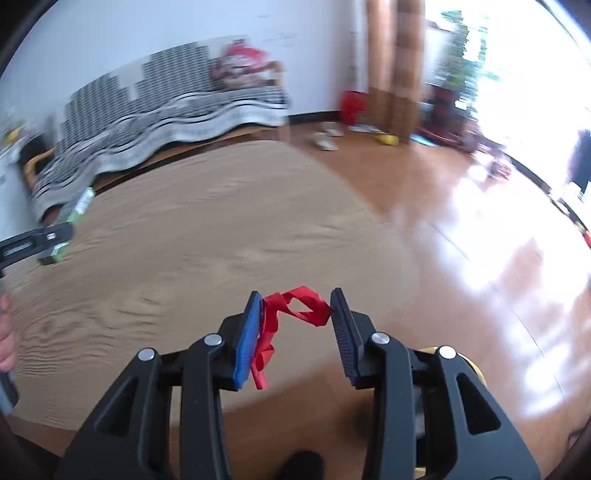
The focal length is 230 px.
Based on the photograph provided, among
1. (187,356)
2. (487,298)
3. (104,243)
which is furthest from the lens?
(487,298)

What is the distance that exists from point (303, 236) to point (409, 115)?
185.5 centimetres

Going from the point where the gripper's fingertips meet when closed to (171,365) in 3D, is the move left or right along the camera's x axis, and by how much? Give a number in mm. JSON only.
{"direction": "left", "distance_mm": 47}

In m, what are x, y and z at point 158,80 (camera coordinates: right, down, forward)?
(-0.952, -1.116, 1.041)

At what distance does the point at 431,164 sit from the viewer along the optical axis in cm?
146.5

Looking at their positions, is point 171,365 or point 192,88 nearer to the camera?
point 171,365

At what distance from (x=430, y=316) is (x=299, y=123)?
6.633 ft

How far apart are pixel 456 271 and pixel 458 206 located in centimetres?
55.2

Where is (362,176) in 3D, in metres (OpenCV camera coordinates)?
(0.391, -0.390, 1.274)

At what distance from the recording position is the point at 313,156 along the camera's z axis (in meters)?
1.468

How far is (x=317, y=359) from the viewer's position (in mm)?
186

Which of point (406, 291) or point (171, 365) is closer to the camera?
point (171, 365)

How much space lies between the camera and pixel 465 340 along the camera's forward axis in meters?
0.574

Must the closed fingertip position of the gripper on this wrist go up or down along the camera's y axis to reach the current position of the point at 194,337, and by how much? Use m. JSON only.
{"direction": "down", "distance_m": 0.060}

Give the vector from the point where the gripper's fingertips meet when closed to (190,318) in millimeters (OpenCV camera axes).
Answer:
(-115, 45, 85)

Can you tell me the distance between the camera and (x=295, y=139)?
171.1 centimetres

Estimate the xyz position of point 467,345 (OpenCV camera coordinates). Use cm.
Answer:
(59.2, 36.0, 56.1)

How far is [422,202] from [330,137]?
0.974 metres

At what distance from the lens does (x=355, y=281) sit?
0.246m

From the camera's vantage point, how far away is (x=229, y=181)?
40.1 cm

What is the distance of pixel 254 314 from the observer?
3.83 inches

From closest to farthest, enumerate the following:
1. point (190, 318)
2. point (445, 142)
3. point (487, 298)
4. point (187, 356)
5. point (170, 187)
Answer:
1. point (187, 356)
2. point (190, 318)
3. point (170, 187)
4. point (487, 298)
5. point (445, 142)

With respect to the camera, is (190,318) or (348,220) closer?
(190,318)

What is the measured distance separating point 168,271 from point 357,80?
8.251 feet

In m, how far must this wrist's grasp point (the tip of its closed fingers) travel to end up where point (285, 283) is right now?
0.118

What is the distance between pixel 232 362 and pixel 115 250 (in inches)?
13.86

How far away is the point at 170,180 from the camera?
42.4 cm
